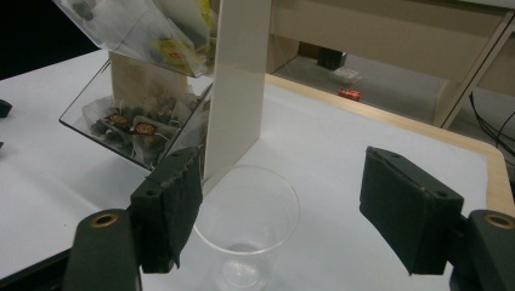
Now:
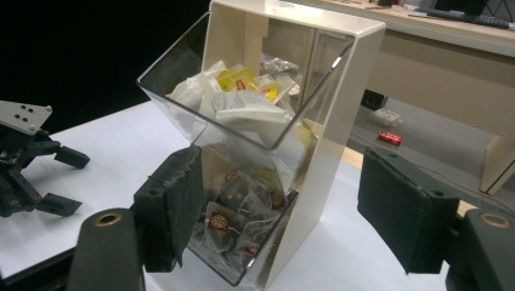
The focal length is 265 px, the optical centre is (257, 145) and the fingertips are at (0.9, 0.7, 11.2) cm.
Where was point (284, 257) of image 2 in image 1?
[221, 170]
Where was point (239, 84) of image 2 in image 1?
out of view
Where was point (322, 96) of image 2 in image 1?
out of view
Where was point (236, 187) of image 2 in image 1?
[167, 105]
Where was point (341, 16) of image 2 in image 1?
out of view
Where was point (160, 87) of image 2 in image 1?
out of view
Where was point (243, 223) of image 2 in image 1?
[173, 133]
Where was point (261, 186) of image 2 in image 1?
[189, 96]
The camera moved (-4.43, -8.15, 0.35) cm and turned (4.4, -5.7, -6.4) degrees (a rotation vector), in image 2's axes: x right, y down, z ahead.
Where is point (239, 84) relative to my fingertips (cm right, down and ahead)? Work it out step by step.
Same point in image 1: out of view, so can't triangulate
Estimated depth ≈ 20.8 cm
Right of the camera = (x − centre x) × depth / focal length = (239 − 257) × 20.8 / 265 = -1.4 cm
Down from the camera = (y − centre y) × depth / focal length = (84 − 145) × 20.8 / 265 = -4.8 cm
Offset = (right, down, depth) − fingertips = (-1.4, -4.8, 20.8) − (0.9, 0.7, 11.2) = (-2.3, -5.5, 9.6) cm
Is that point where the fingertips would close? no
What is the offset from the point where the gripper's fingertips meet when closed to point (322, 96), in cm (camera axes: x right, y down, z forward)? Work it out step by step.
Same point in image 1: out of view, so can't triangulate
Estimated depth ≈ 17.5 cm
Right of the camera = (x − centre x) × depth / focal length = (322 − 257) × 17.5 / 265 = 4.3 cm
Down from the camera = (y − centre y) × depth / focal length = (96 − 145) × 17.5 / 265 = -3.2 cm
Offset = (right, down, depth) − fingertips = (4.3, -3.2, 17.5) − (0.9, 0.7, 11.2) = (3.4, -3.9, 6.3) cm
Is that point where the fingertips would close? no
